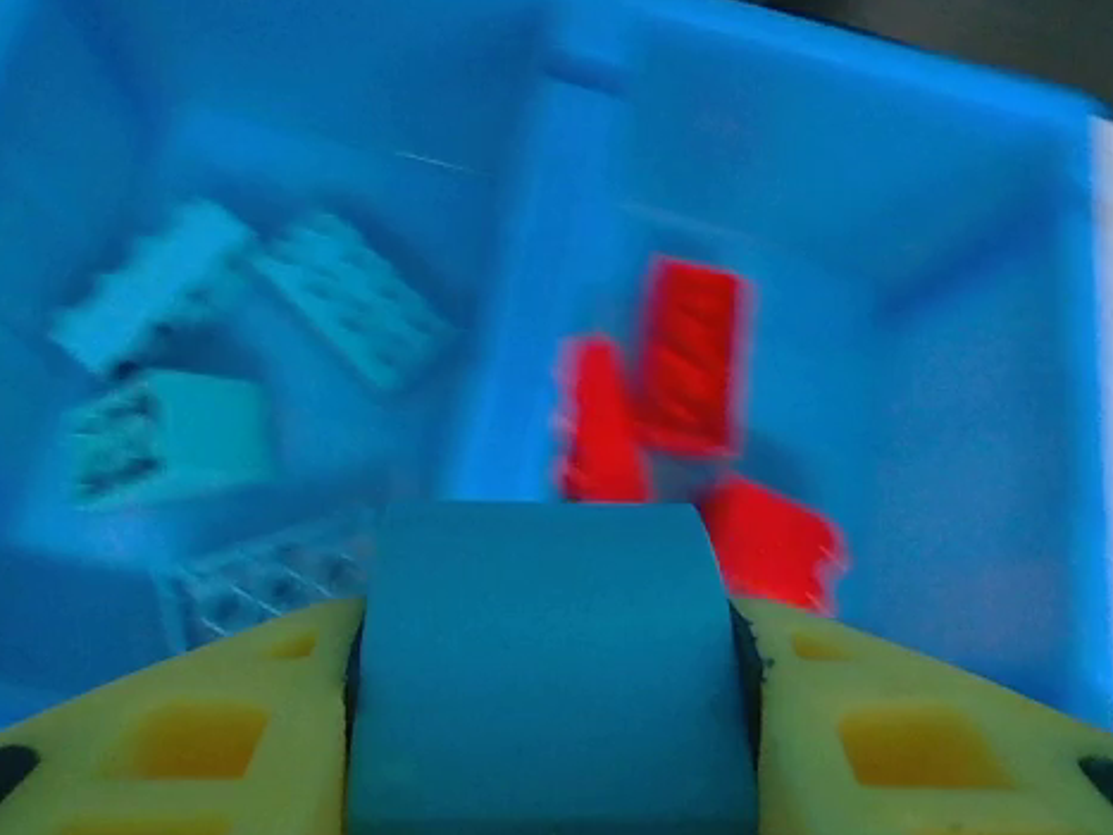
<question>Which sits further from the lens, the blue lego at (551, 724) or the red lego at (694, 306)? Answer in JSON.</question>
<answer>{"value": "red lego"}</answer>
<question>How wide does the red lego at (694, 306) measure? Answer in inches. Answer in JSON.</question>
<answer>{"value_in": 1.3}</answer>
<question>How long do you think the red lego at (694, 306) is? Answer in inches. Answer in JSON.</question>
<answer>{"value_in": 2.7}</answer>
